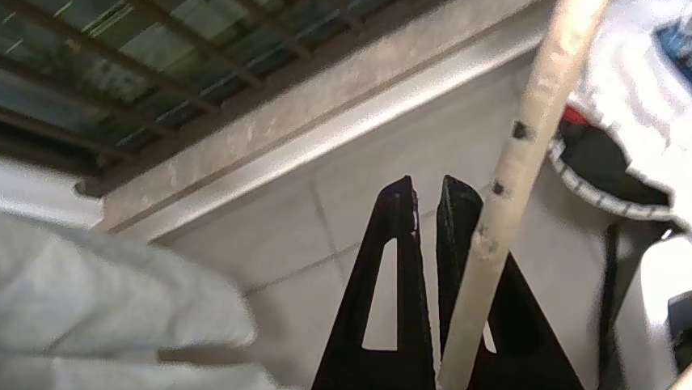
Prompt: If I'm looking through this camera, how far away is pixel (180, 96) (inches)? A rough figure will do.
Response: 46 inches.

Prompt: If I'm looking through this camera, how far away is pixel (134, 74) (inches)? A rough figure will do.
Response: 43 inches.

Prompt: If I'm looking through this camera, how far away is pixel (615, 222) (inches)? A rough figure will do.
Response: 44 inches.

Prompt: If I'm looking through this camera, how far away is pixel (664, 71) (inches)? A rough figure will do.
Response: 31 inches.

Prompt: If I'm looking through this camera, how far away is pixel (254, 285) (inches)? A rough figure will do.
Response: 60 inches.

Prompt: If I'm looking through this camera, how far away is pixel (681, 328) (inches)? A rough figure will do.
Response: 33 inches.

